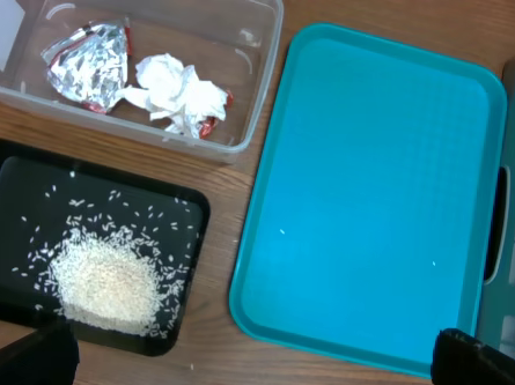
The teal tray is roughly 307mm across.
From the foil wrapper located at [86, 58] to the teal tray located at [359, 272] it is 417mm.
